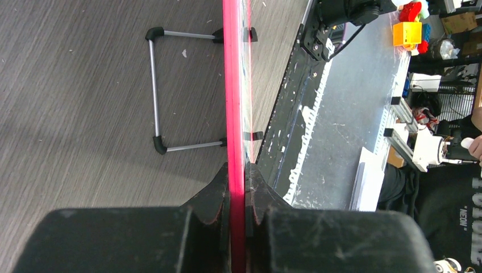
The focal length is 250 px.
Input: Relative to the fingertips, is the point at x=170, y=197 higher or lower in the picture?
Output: The point at x=170, y=197 is lower in the picture.
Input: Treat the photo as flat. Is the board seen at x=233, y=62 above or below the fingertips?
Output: The board seen at x=233, y=62 appears above the fingertips in the photo.
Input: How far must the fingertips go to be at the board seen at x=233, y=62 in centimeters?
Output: About 7.8 cm straight-line.
